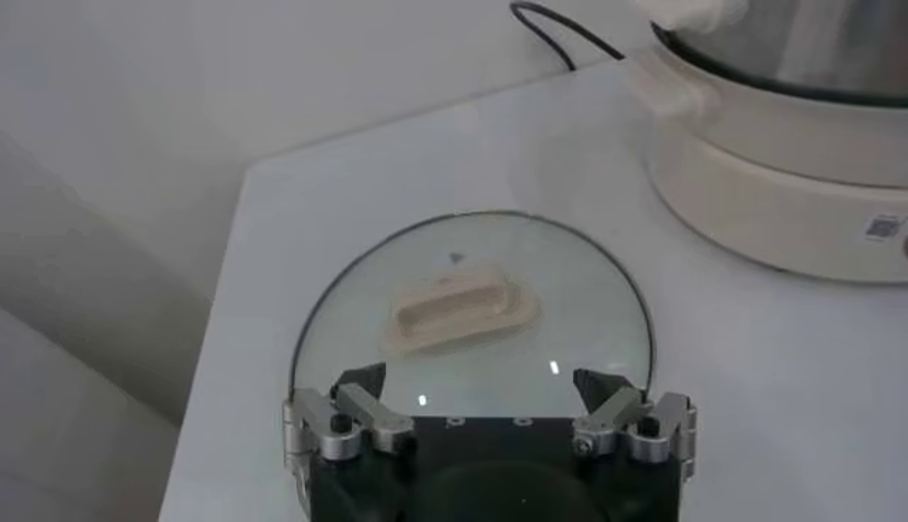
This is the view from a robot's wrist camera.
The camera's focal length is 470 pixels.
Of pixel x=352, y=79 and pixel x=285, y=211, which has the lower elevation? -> It's pixel x=285, y=211.
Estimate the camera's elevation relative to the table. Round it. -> It's 0.31 metres up.
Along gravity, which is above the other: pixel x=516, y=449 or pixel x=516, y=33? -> Pixel x=516, y=449 is higher.
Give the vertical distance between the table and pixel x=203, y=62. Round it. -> It's 0.13 metres up.
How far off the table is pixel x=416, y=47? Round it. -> Its height is 0.08 metres.
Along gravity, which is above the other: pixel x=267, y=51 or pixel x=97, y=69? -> Pixel x=97, y=69 is higher.
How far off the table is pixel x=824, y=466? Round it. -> Its height is 0.00 metres.
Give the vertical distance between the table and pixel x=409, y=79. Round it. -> Its height is 0.05 metres.
